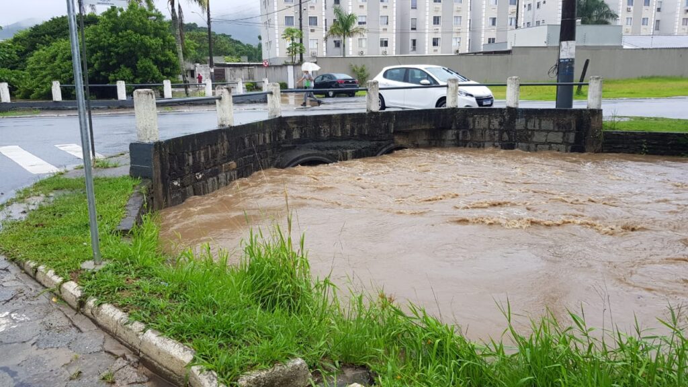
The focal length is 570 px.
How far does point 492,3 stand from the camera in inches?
2712

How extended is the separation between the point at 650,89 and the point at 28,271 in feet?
109

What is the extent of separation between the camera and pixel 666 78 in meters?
39.9

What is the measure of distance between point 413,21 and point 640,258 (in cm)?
6312

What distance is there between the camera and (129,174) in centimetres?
834

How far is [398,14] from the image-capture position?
219 feet

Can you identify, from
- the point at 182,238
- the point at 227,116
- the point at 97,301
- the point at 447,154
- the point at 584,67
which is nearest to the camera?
the point at 97,301

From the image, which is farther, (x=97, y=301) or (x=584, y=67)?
(x=584, y=67)

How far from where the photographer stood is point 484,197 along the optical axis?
9688 mm

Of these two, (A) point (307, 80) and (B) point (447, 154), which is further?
(A) point (307, 80)

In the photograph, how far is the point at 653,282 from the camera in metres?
5.83

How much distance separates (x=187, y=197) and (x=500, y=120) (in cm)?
886

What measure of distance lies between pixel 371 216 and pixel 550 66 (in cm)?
3643

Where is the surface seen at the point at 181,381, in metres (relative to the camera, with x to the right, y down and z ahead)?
(-0.94, 1.09, 3.33)

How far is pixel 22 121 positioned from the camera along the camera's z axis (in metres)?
18.8

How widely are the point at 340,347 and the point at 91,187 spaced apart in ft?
7.74

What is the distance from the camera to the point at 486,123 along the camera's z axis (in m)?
15.0

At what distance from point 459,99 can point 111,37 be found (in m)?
20.4

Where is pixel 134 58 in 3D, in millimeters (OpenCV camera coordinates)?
(-10690, -6893, 29172)

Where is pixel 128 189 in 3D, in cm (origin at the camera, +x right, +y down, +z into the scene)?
(-278, -5, 739)

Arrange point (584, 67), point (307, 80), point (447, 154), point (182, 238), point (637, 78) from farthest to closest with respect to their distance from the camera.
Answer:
point (637, 78) → point (307, 80) → point (584, 67) → point (447, 154) → point (182, 238)

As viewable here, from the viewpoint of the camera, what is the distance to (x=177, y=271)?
4.51 meters

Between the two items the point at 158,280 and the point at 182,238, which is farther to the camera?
the point at 182,238
